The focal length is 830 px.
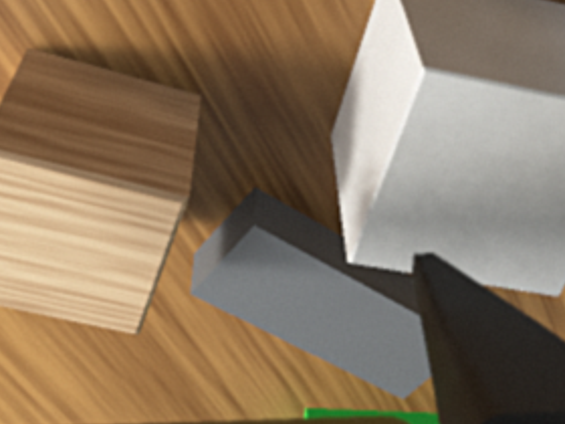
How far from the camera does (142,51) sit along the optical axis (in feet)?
0.61

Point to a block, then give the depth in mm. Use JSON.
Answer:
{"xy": [483, 132], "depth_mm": 147}

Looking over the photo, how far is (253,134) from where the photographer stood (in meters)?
0.20

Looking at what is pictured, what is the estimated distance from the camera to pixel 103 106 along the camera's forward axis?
0.18m

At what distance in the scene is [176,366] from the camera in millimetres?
254

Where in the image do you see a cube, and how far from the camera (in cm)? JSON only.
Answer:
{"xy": [79, 190], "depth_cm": 16.0}

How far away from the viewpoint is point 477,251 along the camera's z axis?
0.542 feet

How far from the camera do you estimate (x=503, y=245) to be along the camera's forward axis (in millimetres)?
164

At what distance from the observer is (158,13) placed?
0.18m

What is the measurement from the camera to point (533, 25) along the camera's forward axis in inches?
6.53

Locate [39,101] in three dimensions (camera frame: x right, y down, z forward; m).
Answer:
(-0.050, -0.023, 0.170)
